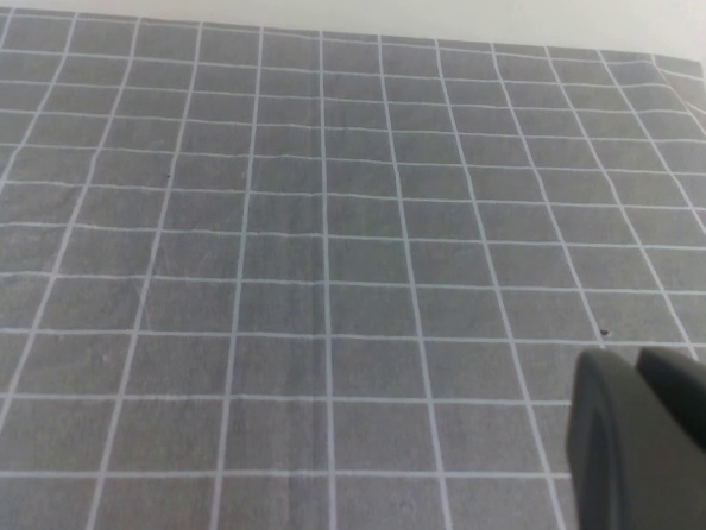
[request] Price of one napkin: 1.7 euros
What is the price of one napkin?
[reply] 1.7 euros
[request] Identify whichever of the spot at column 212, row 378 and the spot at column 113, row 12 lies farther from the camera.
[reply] the spot at column 113, row 12
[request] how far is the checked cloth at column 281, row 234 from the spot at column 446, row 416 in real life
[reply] roughly 13.3 cm
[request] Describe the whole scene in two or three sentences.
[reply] A grey surface with a grid of thin pale lines, apparently a checked cloth, fills most of the view. A plain pale area runs along the top edge, and part of a dark gripper shows at the lower right. Nothing else of any size is lying on the surface.
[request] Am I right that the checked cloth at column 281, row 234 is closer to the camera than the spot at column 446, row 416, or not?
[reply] no
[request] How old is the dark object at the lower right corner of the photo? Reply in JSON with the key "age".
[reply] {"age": "can't tell from the photo"}
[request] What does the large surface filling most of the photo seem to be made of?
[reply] Fabric, by the look of it
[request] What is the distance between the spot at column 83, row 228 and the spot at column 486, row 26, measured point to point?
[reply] roughly 35.6 cm
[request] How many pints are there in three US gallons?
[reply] There are 24 pints in three US gallons.
